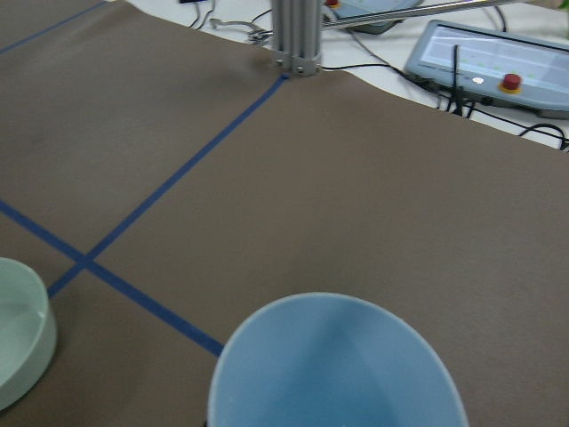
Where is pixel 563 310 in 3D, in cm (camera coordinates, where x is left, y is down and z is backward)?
(-23.3, 8.2, -34.1)

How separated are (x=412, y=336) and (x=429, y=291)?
7.60 inches

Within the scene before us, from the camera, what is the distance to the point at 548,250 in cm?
38.1

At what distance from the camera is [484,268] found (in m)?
0.368

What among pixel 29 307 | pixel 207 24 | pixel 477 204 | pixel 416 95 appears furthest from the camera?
pixel 207 24

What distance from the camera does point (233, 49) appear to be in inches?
24.39

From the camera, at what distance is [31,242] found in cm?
38.3

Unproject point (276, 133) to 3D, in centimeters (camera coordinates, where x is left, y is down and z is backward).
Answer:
(1.0, -9.3, -49.0)

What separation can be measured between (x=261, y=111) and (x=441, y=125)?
8.75 inches

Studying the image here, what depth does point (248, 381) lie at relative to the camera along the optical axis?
16.7 centimetres

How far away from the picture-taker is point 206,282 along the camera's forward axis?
35.7 centimetres

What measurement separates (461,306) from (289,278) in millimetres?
147

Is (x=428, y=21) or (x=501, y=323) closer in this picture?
(x=501, y=323)

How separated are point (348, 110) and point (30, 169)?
0.376 meters

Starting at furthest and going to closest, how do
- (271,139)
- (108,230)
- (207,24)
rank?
(207,24) > (271,139) > (108,230)

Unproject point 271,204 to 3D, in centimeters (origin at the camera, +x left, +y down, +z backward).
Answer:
(1.3, -0.8, -41.7)

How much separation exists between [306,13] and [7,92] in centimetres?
40.7

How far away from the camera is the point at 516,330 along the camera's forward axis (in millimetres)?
329

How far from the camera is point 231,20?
34.66 inches

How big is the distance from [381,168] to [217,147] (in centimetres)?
18.8

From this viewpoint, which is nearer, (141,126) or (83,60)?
(141,126)

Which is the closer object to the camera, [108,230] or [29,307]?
[29,307]

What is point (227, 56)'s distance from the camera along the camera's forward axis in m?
0.606
